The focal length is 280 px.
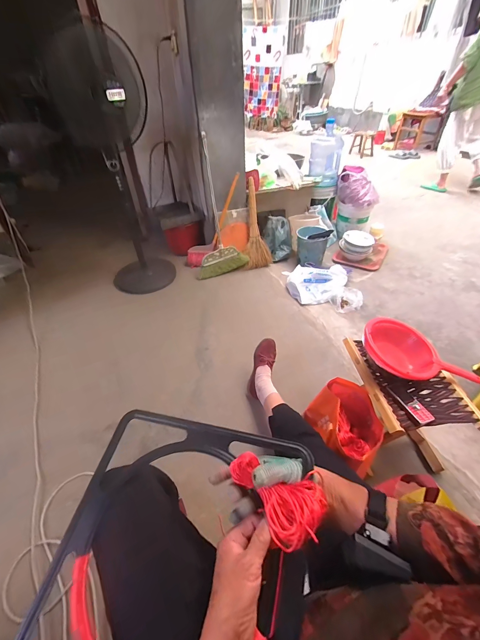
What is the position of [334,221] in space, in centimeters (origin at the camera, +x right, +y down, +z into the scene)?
(74.4, -77.5, 219.5)

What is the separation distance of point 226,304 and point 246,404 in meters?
0.605

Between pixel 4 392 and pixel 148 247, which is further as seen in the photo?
pixel 148 247

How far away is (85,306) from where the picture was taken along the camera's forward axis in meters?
1.609

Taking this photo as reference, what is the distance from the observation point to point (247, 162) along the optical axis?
2434 mm

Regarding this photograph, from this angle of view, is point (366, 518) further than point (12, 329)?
No

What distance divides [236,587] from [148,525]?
17.3 cm

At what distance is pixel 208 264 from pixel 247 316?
51.8 centimetres

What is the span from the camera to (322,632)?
0.936 ft

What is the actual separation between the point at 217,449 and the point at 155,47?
6.164ft

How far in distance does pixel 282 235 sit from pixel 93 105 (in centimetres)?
121.9

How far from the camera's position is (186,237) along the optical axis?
191.1 centimetres

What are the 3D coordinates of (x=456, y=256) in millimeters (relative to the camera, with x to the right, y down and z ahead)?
(1427, -418, 1834)

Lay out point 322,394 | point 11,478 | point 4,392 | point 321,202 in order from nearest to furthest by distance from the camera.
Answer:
1. point 322,394
2. point 11,478
3. point 4,392
4. point 321,202

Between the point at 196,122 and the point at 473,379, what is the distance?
1675 millimetres

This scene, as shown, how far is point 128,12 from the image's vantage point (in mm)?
1276

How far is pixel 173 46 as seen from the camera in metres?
1.395

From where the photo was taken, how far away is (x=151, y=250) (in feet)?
5.924

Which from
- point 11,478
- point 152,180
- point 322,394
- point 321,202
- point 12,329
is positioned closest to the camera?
point 322,394

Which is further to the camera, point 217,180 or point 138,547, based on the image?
point 217,180

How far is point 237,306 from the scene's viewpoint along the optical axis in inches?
60.43

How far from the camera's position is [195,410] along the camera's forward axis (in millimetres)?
1122

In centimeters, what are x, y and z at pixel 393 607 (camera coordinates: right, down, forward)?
(14.3, 26.7, 25.8)
